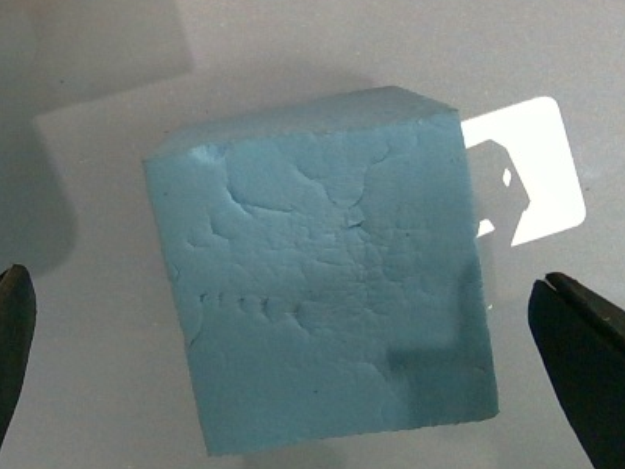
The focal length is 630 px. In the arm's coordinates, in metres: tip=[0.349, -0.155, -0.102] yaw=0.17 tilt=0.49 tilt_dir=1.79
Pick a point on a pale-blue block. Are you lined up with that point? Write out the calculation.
Pale-blue block: at (322, 275)
Where the gripper would land: (271, 279)
Offset right in the image ~ 0.009 m
Offset up in the image ~ 0.000 m
Image right, in the arm's axes = (cos(yaw), sin(yaw)) = (cos(0.17), sin(0.17)) = (0.986, 0.169)
Image up, in the arm's axes = (-sin(yaw), cos(yaw)) = (-0.169, 0.986)
Move = offset right * image right + offset up * image up = 0.009 * (0.986, 0.169) + 0.000 * (-0.169, 0.986) = (0.009, 0.002) m
Target = tip + move = (0.349, -0.155) + (0.009, 0.002) = (0.358, -0.153) m
Distance to move = sqrt(0.009**2 + 0.002**2) = 0.009 m
Lined up (within 0.02 m)? 0.009 < 0.02, so yes
